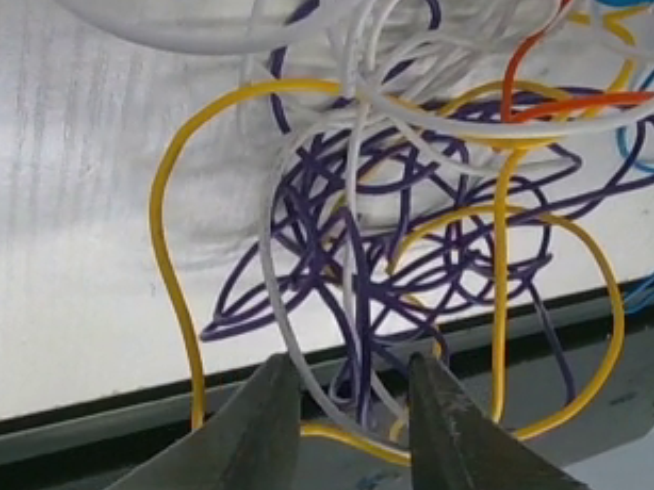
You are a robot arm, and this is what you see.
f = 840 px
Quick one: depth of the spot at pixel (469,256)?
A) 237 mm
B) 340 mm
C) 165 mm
A) 237 mm

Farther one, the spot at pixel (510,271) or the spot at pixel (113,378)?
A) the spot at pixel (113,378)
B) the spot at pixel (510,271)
B) the spot at pixel (510,271)

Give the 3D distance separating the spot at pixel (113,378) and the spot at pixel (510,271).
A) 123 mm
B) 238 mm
A) 123 mm

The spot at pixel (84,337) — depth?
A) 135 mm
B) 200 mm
B) 200 mm

